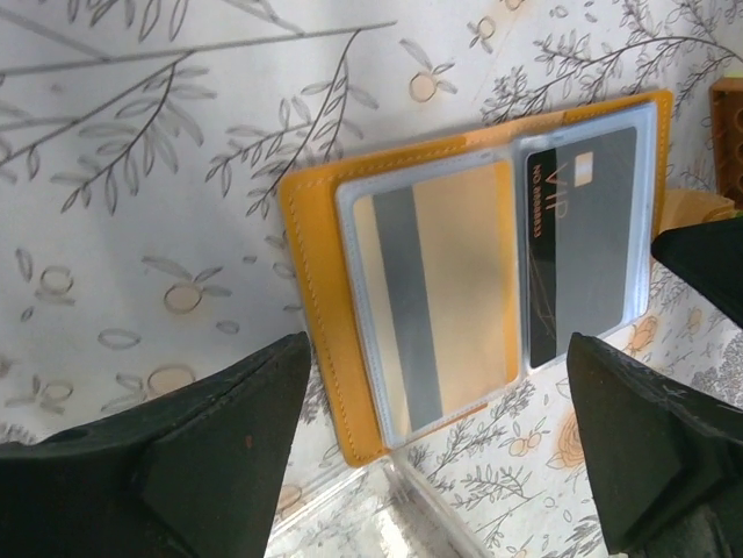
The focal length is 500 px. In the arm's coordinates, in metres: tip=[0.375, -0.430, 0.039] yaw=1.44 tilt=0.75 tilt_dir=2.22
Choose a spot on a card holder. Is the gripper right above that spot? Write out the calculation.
Card holder: pixel (409, 221)
Spot straight below the gripper: (403, 320)
Offset right in the picture: about 0.003 m
Offset up in the picture: about 0.034 m
Picture right, in the arm's axes = (cos(yaw), sin(yaw)) = (cos(1.44), sin(1.44)) = (0.130, 0.991)
Picture up, in the arm's axes = (-sin(yaw), cos(yaw)) = (-0.991, 0.130)
Move = offset right * picture right + offset up * picture up = 0.003 * (0.130, 0.991) + 0.034 * (-0.991, 0.130) = (-0.033, 0.007) m
Goal = tip + move = (0.375, -0.430) + (-0.033, 0.007) = (0.342, -0.423) m
Length of the move = sqrt((-0.033)^2 + 0.007^2) = 0.034 m
Lined up (within 0.02 m)? 0.034 >= 0.02, so no
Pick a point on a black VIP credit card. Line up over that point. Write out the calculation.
Black VIP credit card: pixel (579, 173)
Spot straight below the gripper: (403, 320)
Offset right in the picture: about 0.075 m
Offset up in the picture: about 0.042 m
Picture right, in the arm's axes = (cos(yaw), sin(yaw)) = (cos(1.44), sin(1.44)) = (0.130, 0.991)
Picture up, in the arm's axes = (-sin(yaw), cos(yaw)) = (-0.991, 0.130)
Move = offset right * picture right + offset up * picture up = 0.075 * (0.130, 0.991) + 0.042 * (-0.991, 0.130) = (-0.032, 0.080) m
Goal = tip + move = (0.375, -0.430) + (-0.032, 0.080) = (0.343, -0.350) m
Length of the move = sqrt((-0.032)^2 + 0.080^2) = 0.086 m
Lined up before the move (within 0.02 m)? 0.086 >= 0.02, so no
